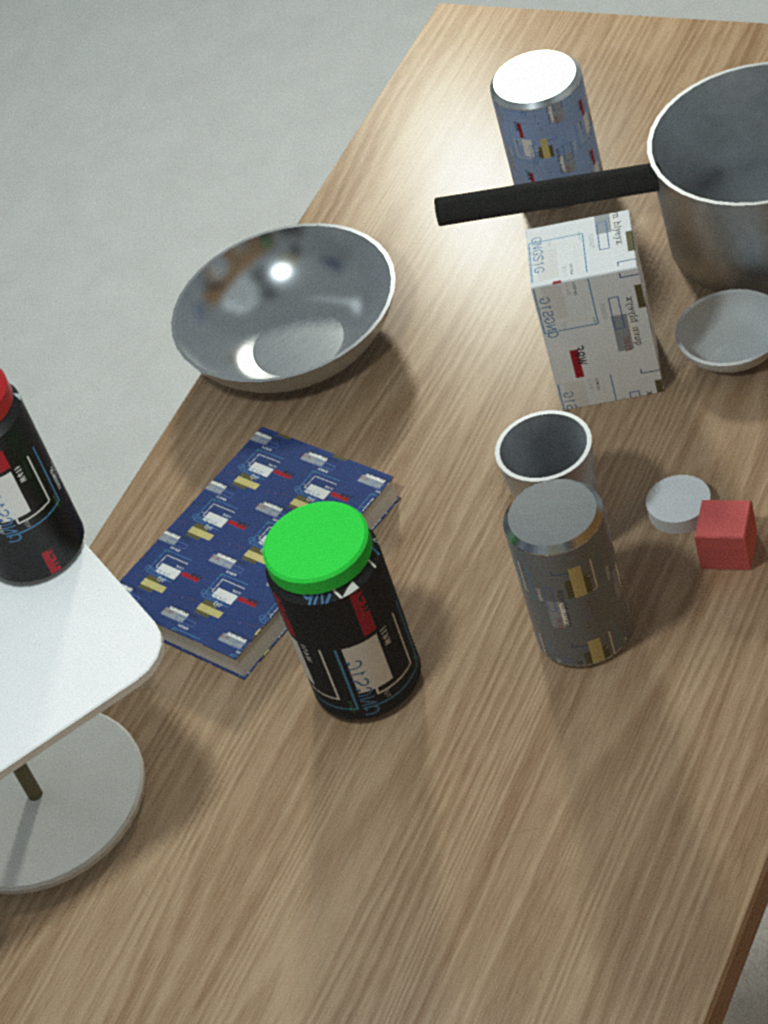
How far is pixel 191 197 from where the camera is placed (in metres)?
3.284

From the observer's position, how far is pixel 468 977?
1418mm

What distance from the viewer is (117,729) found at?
1613mm

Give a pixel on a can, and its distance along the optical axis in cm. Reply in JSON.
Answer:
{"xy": [568, 571], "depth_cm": 148.9}

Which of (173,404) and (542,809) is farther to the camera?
(173,404)

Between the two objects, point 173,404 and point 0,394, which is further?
point 173,404

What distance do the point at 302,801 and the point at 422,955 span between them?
154 mm

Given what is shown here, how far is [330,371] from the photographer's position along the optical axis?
1771 mm

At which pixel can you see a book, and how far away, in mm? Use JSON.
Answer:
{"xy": [224, 542], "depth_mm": 1691}

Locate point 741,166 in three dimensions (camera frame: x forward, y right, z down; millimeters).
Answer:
(1870, 288, -278)

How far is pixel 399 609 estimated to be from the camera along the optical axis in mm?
1542

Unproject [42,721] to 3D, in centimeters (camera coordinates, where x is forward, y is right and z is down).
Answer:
(142.2, -20.9, 12.8)

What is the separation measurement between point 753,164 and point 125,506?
1.883 feet

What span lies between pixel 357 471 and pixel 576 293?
0.685ft

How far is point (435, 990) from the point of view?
141.7 centimetres

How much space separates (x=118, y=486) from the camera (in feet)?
9.551

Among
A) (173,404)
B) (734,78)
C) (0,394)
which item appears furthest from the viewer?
(173,404)

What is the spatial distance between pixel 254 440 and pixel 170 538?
107 mm

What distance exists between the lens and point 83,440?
2986 millimetres
